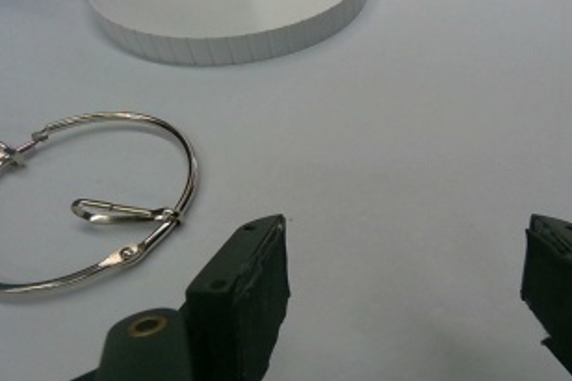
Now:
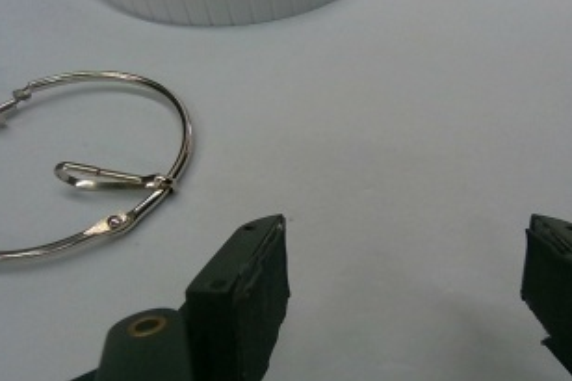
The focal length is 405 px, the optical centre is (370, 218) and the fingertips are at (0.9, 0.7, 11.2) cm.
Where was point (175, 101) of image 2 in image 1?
[181, 138]
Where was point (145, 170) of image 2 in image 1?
[154, 203]
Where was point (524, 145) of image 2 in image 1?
[512, 161]
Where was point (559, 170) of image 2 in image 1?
[547, 182]
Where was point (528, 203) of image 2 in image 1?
[517, 215]
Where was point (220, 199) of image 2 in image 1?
[224, 229]
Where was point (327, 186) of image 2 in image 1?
[324, 213]
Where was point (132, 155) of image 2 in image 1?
[142, 190]
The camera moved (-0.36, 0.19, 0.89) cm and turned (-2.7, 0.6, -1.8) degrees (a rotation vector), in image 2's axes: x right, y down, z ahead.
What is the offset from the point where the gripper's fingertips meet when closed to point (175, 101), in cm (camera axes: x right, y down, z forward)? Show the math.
In image 1: (181, 138)
Lens distortion: small
Corrected for the turn = (181, 138) rotated by (2.7, -0.6, 1.8) degrees = (177, 111)
Disparity in y = 111 − 101 = 10 px
Pixels from centre = 111 − 218 = -107 px
Depth = (focal length × move down − pixels from centre × move ahead) / disparity = (405 × 0.19 − (-107) × 0.89) / 10 = (76.95 − (-95.23)) / 10 = 172.18 / 10 = 17.2 cm
Right of the camera = (x − centre x) × depth / focal length = (175 − 370) × 17.2 / 405 = -8.3 cm
Down from the camera = (y − centre y) × depth / focal length = (101 − 218) × 17.2 / 405 = -5.0 cm
Offset = (right, down, depth) − fingertips = (-8.3, -5.0, 17.2) − (0.9, 0.7, 11.2) = (-9.2, -5.7, 6.0) cm
Between the fingers? no
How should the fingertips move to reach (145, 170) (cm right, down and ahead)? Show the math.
In image 1: (154, 203)
Lens distortion: small
Corrected for the turn = (154, 203) rotated by (2.7, -0.6, 1.8) degrees = (149, 177)
Disparity in y = 177 − 170 = 7 px, too small to triangulate
Depth by eye ≈ 14.9 cm
Right of the camera = (x − centre x) × depth / focal length = (145 − 370) × 14.9 / 405 = -8.3 cm
Down from the camera = (y − centre y) × depth / focal length = (170 − 218) × 14.9 / 405 = -1.8 cm
Offset = (right, down, depth) − fingertips = (-8.3, -1.8, 14.9) − (0.9, 0.7, 11.2) = (-9.2, -2.5, 3.7) cm
Between the fingers? no
